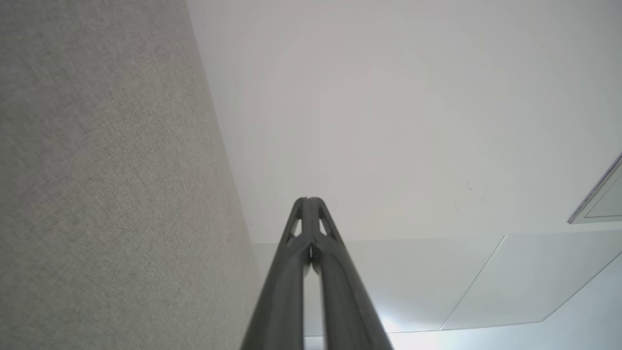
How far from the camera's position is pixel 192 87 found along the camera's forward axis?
294mm

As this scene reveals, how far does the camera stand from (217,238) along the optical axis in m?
0.335

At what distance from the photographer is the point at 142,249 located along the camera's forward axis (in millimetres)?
193

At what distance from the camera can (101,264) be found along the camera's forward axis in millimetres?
156

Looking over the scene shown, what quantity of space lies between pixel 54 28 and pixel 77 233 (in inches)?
4.78

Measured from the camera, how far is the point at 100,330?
153 mm

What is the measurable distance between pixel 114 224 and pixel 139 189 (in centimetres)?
3.4

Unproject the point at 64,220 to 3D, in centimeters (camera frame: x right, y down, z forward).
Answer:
(-14.4, 3.1, 13.4)

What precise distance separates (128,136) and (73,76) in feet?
0.177

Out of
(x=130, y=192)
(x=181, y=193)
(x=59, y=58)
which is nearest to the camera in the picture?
(x=59, y=58)

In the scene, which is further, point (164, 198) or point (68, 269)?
point (164, 198)

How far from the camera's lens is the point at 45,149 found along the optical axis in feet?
0.408

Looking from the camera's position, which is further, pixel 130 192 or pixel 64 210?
pixel 130 192

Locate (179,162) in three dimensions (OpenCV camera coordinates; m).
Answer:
(-0.137, -0.005, 0.248)

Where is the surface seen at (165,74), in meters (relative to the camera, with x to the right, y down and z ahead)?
(-0.145, -0.094, 0.237)

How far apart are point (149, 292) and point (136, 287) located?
0.056ft

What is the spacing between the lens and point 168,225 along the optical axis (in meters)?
0.226

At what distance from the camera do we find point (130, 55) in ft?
0.620

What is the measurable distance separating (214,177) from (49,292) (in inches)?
8.75

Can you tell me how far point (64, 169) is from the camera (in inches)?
5.28

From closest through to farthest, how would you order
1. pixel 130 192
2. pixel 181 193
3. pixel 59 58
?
1. pixel 59 58
2. pixel 130 192
3. pixel 181 193

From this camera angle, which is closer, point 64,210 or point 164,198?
point 64,210

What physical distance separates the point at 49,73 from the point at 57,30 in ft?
0.090
